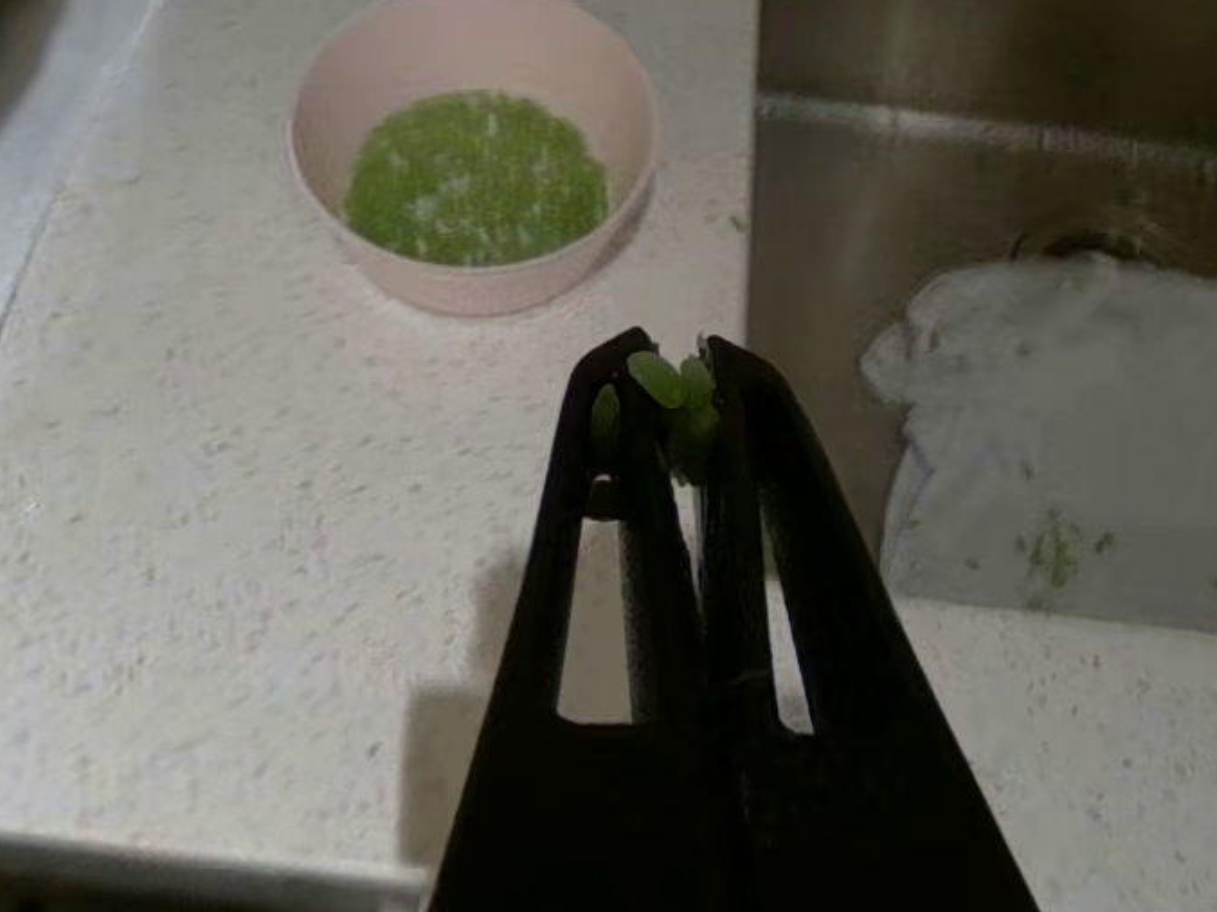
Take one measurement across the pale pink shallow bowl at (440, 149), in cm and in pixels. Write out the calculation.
True span: about 12.2 cm
Edge pixels: (290, 149), (654, 149)
Apparent span = 654 - 290 = 364 px
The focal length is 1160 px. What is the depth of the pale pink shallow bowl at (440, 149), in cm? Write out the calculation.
Depth = focal length * true span / apparent span = 1160 * 12.2 / 364 = 38.9 cm
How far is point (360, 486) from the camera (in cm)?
37.5
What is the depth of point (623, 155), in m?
0.41
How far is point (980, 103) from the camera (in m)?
0.70
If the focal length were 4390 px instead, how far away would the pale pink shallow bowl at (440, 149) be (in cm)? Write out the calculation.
Depth = focal length * true span / apparent span = 4390 * 12.2 / 364 = 147.1 cm
